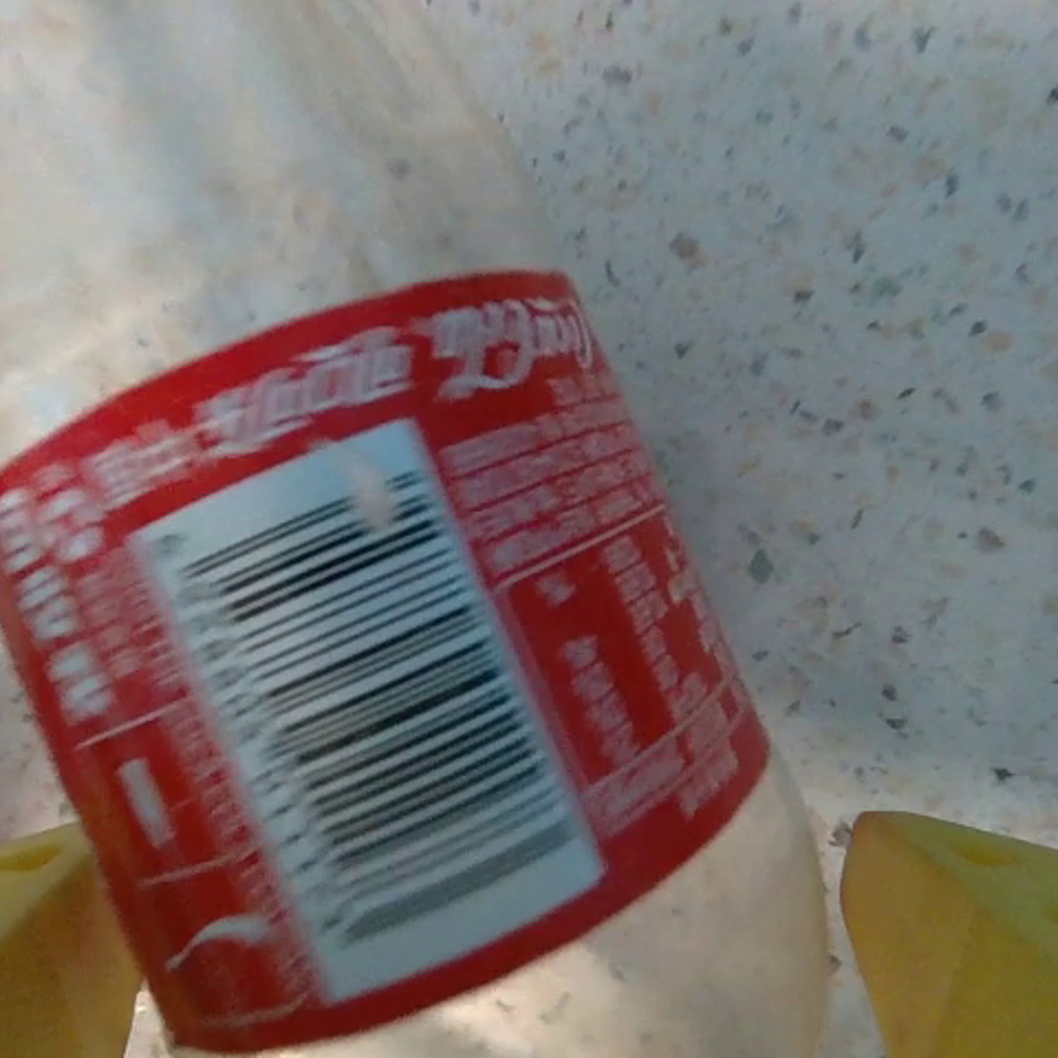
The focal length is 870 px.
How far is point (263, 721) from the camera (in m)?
0.055
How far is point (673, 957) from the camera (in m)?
0.108
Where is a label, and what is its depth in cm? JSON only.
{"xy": [391, 704], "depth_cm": 5.5}
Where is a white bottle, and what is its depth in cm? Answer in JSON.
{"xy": [133, 186], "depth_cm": 6.1}
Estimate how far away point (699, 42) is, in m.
0.110
